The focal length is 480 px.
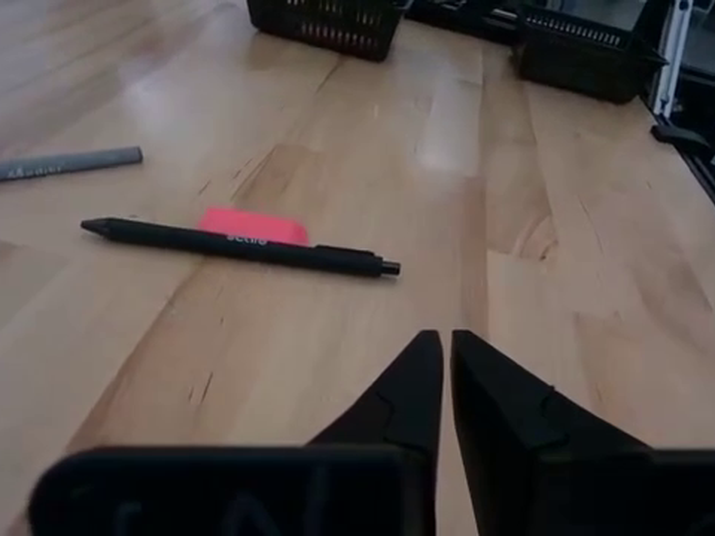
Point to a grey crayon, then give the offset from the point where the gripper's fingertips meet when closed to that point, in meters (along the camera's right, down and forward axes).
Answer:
(30,166), offset (-0.184, -0.071, 0.151)

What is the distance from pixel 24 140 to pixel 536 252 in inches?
11.51

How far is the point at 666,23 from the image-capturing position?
1.693 feet

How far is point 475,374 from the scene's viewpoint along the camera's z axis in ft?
0.262

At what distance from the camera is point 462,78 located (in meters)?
0.475

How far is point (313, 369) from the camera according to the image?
0.644ft

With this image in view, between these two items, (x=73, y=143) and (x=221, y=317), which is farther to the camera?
(x=73, y=143)

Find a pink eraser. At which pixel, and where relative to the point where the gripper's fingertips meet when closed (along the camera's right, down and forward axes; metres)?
(256, 225), offset (-0.071, -0.041, 0.138)

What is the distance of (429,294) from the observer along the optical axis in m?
0.238

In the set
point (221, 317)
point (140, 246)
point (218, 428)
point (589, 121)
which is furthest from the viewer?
point (589, 121)

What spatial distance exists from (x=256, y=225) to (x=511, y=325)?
13.5 cm

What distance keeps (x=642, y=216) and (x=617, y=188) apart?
38 millimetres

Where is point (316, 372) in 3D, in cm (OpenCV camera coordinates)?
(-1.6, 4.2, 19.5)

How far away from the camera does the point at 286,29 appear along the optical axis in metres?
0.460

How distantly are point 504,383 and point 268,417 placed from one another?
0.402ft

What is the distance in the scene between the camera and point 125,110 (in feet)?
1.054

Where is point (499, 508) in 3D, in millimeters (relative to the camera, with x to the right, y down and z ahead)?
(21, 36, 70)

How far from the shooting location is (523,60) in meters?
0.494

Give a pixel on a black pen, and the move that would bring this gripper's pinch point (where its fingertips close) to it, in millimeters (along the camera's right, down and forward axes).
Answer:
[237,247], offset (-77, -30, 125)

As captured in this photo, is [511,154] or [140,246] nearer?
[140,246]
